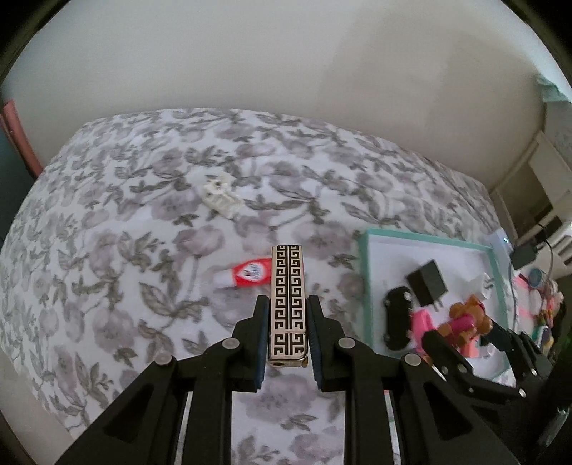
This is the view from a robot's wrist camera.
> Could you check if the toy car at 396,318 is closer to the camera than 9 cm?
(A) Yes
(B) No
B
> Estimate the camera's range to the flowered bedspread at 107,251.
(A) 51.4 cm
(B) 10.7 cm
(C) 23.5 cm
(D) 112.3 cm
C
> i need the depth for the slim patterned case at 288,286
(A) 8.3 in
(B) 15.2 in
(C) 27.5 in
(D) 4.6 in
D
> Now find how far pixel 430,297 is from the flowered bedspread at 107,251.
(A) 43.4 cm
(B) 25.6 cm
A
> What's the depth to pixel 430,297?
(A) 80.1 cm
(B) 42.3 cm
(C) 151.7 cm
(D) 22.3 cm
D
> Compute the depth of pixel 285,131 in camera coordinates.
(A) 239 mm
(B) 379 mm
B
